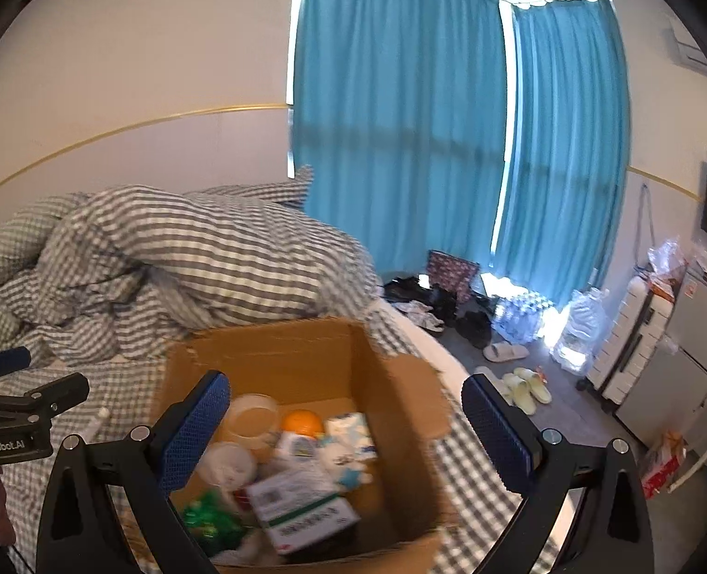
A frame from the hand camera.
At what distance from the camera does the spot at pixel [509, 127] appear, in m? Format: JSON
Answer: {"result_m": 1.656}
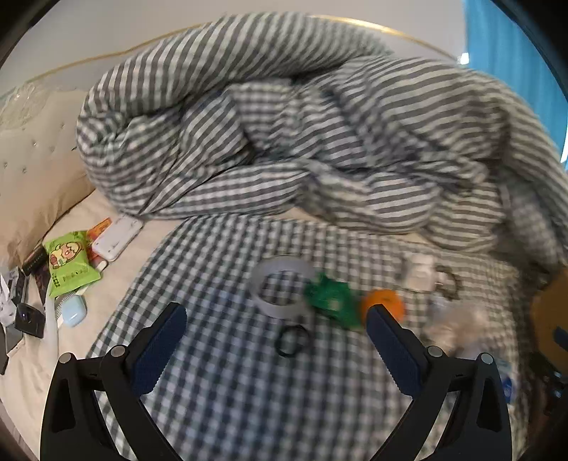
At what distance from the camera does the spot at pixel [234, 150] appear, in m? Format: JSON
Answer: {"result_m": 0.352}
